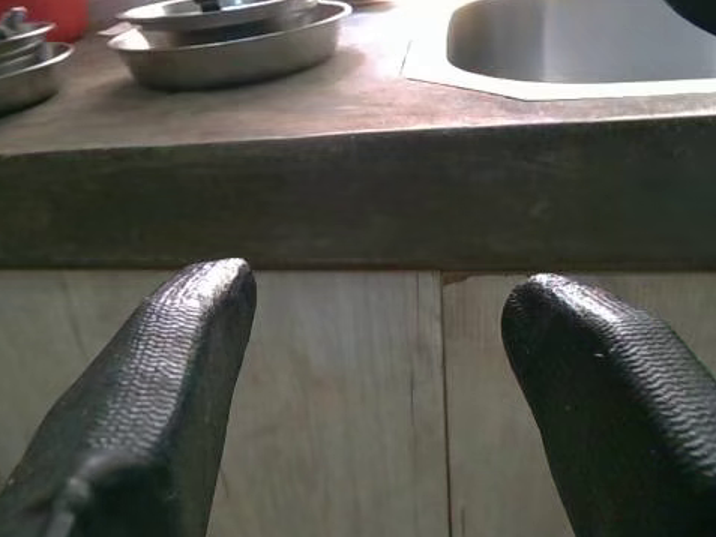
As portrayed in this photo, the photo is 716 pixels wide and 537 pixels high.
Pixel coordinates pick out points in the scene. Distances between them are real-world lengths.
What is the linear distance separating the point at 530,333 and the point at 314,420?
14.84 inches

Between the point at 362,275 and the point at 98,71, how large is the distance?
34.2 centimetres

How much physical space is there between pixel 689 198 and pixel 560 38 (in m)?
0.50

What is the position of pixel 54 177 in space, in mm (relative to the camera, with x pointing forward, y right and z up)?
(344, -175, 52)

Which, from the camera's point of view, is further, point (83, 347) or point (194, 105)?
point (83, 347)

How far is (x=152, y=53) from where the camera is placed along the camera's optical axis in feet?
1.31

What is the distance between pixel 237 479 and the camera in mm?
510

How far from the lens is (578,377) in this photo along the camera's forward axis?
82mm

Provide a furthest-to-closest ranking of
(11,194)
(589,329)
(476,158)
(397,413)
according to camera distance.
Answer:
1. (397,413)
2. (11,194)
3. (476,158)
4. (589,329)

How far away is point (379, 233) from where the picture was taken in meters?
0.33

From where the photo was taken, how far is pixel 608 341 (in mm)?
77

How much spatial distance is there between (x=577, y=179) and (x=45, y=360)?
406 millimetres

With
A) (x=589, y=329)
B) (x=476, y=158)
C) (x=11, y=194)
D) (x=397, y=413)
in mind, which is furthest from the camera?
(x=397, y=413)

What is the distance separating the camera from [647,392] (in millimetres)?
68

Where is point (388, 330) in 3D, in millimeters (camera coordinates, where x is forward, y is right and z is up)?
(397, 20, -40)

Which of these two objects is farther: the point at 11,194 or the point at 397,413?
the point at 397,413

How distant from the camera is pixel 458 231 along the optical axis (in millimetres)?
323

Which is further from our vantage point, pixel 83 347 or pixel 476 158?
pixel 83 347

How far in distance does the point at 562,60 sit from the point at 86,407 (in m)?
0.77

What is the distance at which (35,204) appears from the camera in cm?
35.7

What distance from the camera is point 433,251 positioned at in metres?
0.33

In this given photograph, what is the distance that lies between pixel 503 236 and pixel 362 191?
0.08m

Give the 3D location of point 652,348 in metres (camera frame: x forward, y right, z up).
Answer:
(0.073, 0.035, -0.009)
